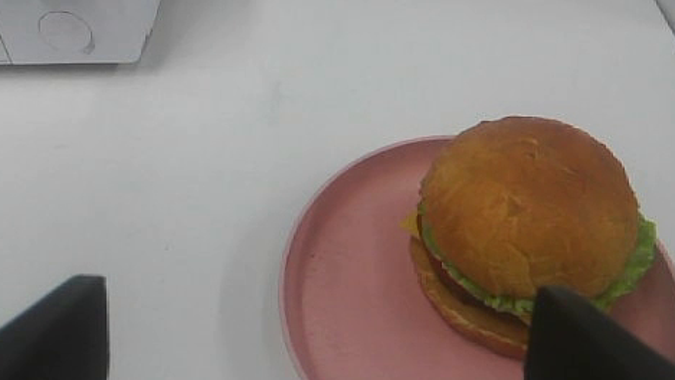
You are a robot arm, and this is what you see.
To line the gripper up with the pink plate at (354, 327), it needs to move 2 cm to the right.
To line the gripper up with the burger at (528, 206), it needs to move 9 cm to the right.
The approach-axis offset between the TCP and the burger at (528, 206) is 19 cm.
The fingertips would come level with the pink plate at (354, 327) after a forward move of 22 cm.
